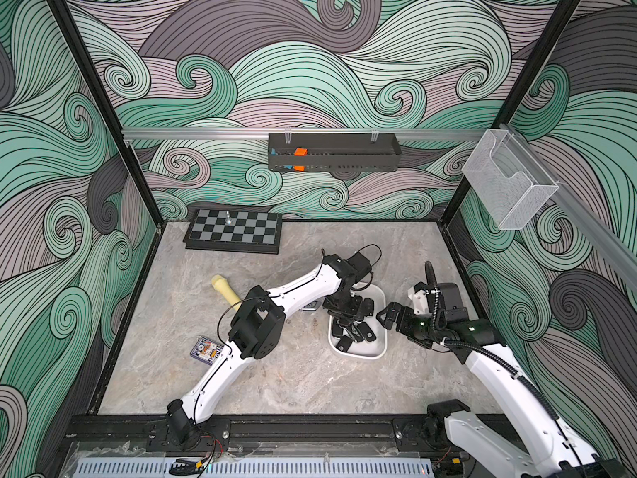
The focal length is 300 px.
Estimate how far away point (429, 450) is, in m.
0.725
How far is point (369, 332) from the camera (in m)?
0.909
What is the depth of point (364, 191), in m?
1.178
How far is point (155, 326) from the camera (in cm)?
94.0
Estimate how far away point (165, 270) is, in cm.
108.2
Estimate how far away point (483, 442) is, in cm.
54.7
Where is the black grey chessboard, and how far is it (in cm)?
(210, 229), 115.5 cm
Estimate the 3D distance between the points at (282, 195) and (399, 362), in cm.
71.1
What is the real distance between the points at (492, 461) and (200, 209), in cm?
113.0
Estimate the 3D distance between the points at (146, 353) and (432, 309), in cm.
78.4
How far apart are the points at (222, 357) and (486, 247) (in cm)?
94.3
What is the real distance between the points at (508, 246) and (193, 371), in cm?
101.8
